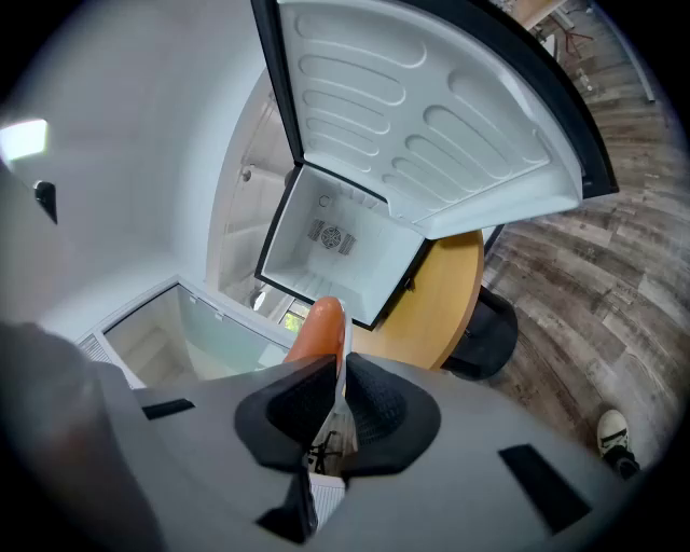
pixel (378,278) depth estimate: 64.1 cm
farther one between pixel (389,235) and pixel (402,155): pixel (389,235)
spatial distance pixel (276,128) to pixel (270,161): 64.1 cm
